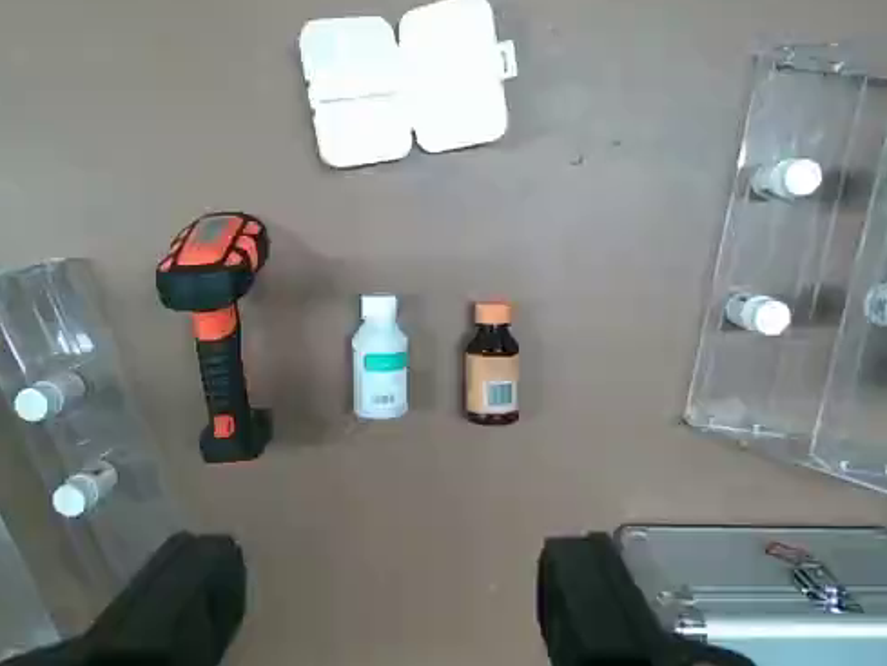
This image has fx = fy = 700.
Q1. Which side edge of the image, left or right, would the barcode scanner reach first if pushed sideways along the shortest route out?
A1. Left

Q2. If the brown bottle located at (494, 351) is dragged toward the barcode scanner, which side of the brown bottle located at (494, 351) leads, right or left?
A2. Left

Q3. If the robot turns its camera a little to the right, does the metal case located at (824, 605) move toward the middle of the view?
A3. Yes

Q4. To put the metal case located at (824, 605) dead centre, is aiming the camera a bit more to the right the correct fix?
A4. Yes

